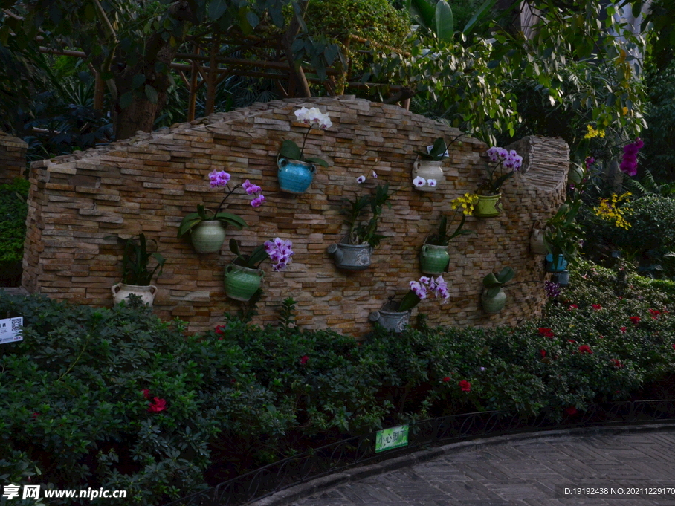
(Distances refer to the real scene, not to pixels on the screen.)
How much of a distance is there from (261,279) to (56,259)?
1.56 metres

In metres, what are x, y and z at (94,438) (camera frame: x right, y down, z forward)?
(-1.23, 0.94, 3.53)

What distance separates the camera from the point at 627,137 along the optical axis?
11.2 meters

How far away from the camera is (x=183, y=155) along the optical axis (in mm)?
5324

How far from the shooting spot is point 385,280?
21.3 ft

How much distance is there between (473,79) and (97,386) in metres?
5.75

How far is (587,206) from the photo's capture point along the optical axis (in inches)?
470

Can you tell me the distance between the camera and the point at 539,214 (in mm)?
7756

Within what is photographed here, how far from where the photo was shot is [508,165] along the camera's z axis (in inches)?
275

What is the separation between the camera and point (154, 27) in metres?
5.87

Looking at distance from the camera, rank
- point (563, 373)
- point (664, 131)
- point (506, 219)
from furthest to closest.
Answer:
point (664, 131)
point (506, 219)
point (563, 373)

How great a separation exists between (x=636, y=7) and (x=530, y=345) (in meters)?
3.12

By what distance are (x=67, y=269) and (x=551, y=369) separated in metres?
4.07

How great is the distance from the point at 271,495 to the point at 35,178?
2870 mm

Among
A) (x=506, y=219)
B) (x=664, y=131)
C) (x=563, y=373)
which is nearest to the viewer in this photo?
(x=563, y=373)

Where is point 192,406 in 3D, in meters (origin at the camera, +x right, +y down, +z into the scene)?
(-0.83, 0.88, 3.98)

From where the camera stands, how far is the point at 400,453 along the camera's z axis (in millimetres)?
5145

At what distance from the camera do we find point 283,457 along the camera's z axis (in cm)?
460

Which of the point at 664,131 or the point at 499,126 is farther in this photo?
the point at 664,131

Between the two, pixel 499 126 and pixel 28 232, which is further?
pixel 499 126

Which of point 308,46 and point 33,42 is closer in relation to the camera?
point 308,46

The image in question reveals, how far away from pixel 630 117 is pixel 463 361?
144 inches

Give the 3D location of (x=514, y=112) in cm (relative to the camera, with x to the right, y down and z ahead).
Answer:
(222, -176, 859)
